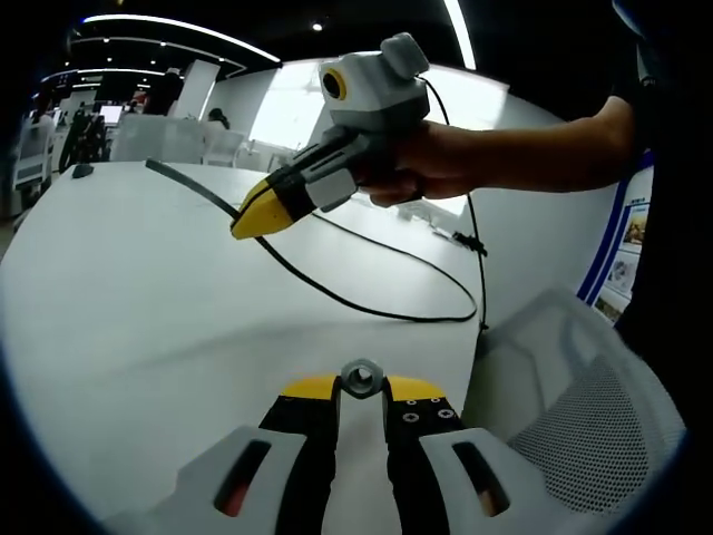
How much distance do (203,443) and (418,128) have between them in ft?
0.866

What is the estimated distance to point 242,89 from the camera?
13.073ft

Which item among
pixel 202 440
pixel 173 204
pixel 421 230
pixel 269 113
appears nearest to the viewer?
pixel 202 440

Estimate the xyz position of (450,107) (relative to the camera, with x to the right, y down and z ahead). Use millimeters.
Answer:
(1039, -1874, 2111)

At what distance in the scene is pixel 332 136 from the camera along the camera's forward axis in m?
0.178

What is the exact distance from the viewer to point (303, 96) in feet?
10.464

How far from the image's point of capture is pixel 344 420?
0.154 m

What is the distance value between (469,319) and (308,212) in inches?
15.26

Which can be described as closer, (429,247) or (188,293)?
(188,293)

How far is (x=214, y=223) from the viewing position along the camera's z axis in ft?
1.207

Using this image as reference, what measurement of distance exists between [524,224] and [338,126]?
241.5cm

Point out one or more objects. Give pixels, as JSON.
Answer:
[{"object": "small grey cable gland", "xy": [359, 376]}]

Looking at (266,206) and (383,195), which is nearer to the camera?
(266,206)

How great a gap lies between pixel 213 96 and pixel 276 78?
2092mm

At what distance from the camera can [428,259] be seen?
0.729 m

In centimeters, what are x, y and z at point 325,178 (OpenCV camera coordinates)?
(-2.2, -5.9, 14.4)

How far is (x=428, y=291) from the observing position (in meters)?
0.466

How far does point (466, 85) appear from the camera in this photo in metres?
1.939
